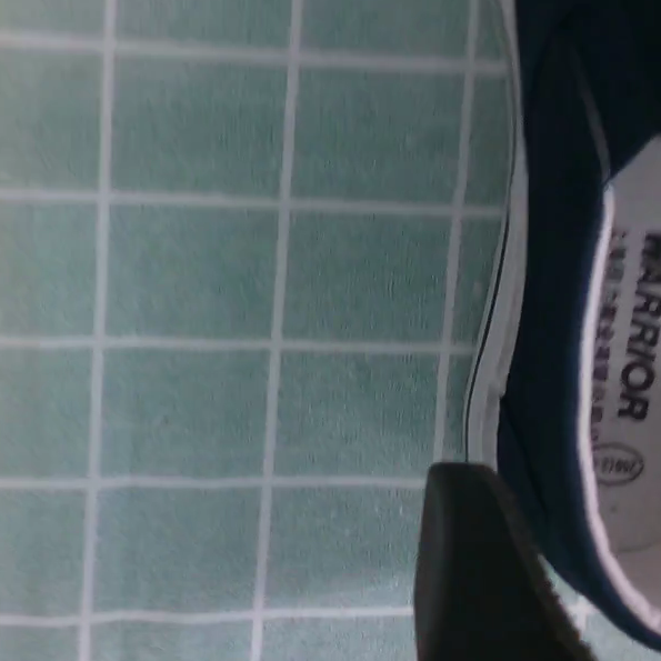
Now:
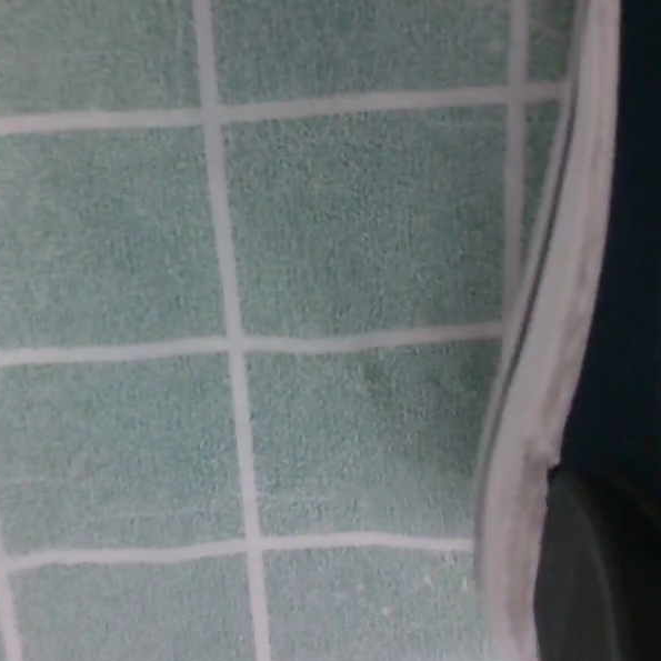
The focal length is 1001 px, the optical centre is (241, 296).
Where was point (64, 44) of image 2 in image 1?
[204, 154]
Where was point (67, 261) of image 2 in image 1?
[180, 284]
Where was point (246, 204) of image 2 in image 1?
[295, 260]
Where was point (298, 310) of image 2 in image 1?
[316, 329]
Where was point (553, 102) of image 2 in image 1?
[477, 220]
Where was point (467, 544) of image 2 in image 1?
[399, 489]
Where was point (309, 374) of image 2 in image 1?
[317, 370]
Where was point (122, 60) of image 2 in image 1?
[236, 167]
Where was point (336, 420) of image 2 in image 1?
[329, 401]
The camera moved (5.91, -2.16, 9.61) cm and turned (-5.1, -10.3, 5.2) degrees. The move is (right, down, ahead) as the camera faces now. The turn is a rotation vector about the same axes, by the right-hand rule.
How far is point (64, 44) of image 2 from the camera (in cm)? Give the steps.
Match in image 1: (204, 154)
Lens distortion: small
With the camera's turn undone = (204, 154) rotated by (5.1, 10.3, -5.2) degrees = (368, 56)
Disparity in x = 368 - 64 = 304 px
Pixels from centre = 368 - 241 = 127 px
Depth = (focal length * move right - pixels from centre * move ahead) / disparity = (1001 * 5.91 - 127 * 9.61) / 304 = (5915.91 - 1220.47) / 304 = 4695.44 / 304 = 15.4 cm
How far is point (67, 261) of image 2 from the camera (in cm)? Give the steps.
Match in image 1: (180, 284)
Lens distortion: small
With the camera's turn undone = (180, 284) rotated by (5.1, 10.3, -5.2) degrees = (356, 192)
Disparity in x = 356 - 67 = 289 px
Pixels from centre = 356 - 241 = 115 px
Depth = (focal length * move right - pixels from centre * move ahead) / disparity = (1001 * 5.91 - 115 * 9.61) / 289 = (5915.91 - 1105.15) / 289 = 4810.76 / 289 = 16.6 cm
